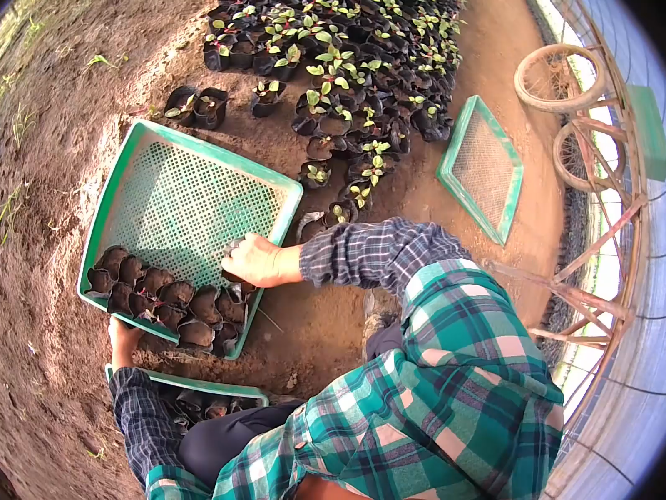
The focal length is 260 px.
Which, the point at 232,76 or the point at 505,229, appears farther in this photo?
the point at 505,229

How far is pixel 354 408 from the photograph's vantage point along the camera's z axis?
0.757ft

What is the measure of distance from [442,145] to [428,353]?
0.826 meters

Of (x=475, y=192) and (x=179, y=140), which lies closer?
(x=179, y=140)

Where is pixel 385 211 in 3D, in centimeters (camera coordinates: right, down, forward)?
(14.8, -10.7, 70.9)

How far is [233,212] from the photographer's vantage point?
1.755 feet

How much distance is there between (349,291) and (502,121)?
122.6 centimetres

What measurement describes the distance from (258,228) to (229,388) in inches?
15.01

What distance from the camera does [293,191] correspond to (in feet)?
1.808

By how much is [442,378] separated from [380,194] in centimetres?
60.6

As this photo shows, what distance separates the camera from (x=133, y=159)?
42.8cm

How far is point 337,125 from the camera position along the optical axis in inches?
22.40

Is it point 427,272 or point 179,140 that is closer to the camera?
point 427,272

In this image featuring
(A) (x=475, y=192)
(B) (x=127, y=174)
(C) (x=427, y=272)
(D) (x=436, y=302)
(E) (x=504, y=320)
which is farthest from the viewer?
(A) (x=475, y=192)

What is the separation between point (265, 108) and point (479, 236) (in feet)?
2.967

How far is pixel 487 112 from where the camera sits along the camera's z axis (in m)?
0.821

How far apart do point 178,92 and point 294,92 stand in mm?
297

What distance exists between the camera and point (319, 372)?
2.179 ft

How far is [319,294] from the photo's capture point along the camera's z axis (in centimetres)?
63.5

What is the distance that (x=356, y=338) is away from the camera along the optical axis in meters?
0.687

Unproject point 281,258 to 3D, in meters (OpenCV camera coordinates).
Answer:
(-0.087, 0.015, 0.427)

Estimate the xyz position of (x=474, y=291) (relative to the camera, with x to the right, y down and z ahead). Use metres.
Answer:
(0.133, 0.037, 0.212)

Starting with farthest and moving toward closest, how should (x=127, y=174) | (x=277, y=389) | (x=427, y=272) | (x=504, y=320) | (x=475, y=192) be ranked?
(x=475, y=192) > (x=277, y=389) > (x=127, y=174) > (x=427, y=272) > (x=504, y=320)
